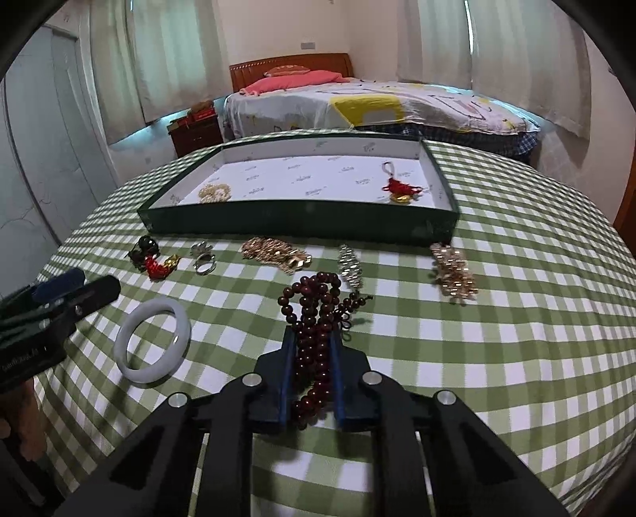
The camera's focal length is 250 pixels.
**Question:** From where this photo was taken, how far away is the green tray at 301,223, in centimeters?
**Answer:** 19.1

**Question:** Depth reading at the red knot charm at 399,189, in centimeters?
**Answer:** 21.7

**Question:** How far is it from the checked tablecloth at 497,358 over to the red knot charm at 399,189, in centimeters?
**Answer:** 17.4

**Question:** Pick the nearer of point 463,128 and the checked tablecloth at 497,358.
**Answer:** checked tablecloth at 497,358

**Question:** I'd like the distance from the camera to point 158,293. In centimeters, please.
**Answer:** 17.9

